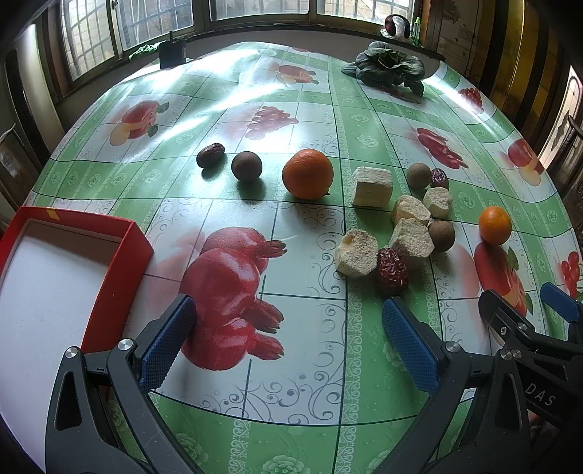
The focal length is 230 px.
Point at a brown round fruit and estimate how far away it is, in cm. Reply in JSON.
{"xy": [247, 166], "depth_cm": 15.6}
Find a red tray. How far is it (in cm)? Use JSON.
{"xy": [109, 288], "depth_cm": 9.0}
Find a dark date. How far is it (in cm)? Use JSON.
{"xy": [210, 155], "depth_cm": 17.7}
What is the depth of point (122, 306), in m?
0.101
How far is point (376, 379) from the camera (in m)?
0.091
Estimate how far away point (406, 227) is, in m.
0.124
